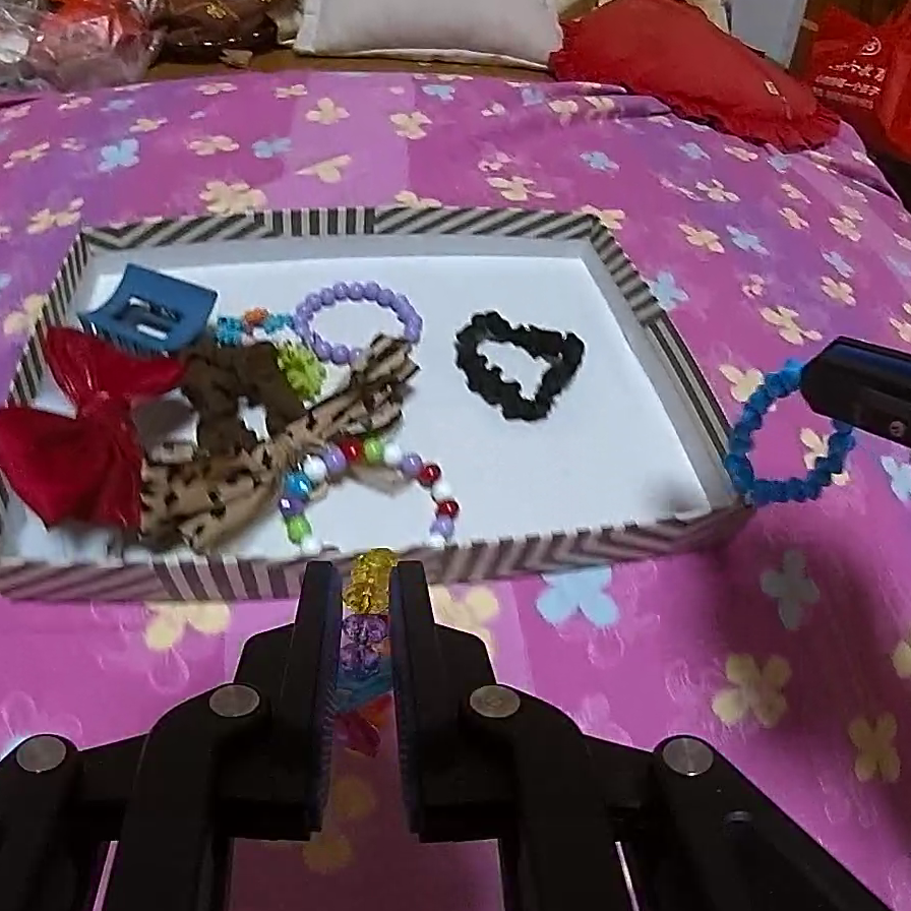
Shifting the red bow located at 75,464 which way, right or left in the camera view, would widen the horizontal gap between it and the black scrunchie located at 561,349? left
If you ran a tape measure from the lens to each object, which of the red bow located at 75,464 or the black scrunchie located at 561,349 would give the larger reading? the black scrunchie
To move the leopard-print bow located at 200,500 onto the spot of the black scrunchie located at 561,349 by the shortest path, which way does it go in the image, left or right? right
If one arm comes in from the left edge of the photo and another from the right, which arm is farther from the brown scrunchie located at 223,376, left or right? right
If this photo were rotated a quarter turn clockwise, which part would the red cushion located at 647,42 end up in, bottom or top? bottom
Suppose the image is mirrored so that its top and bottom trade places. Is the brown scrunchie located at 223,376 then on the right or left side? left
